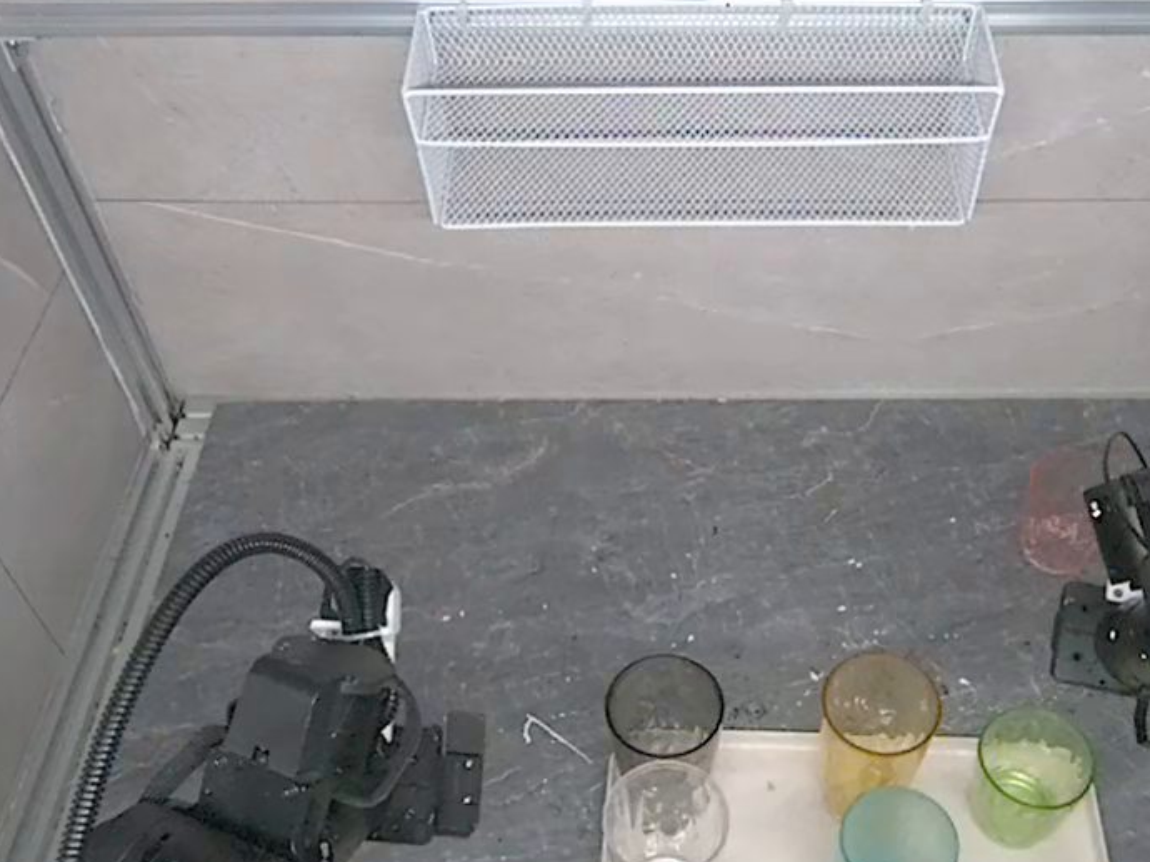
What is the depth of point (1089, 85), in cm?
100.2
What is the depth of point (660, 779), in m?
0.833
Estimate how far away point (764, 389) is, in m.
1.265
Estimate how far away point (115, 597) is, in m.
1.127
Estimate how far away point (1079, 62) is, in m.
0.996
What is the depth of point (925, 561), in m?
1.114
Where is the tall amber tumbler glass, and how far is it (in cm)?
(882, 706), 85.6 cm
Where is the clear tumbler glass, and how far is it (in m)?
(665, 819), 0.869 m
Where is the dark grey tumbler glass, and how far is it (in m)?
(655, 709), 0.858 m
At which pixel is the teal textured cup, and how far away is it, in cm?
(890, 834), 87.8 cm
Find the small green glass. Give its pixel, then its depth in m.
(1034, 762), 0.953 m
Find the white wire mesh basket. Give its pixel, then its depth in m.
(500, 140), 0.957 m
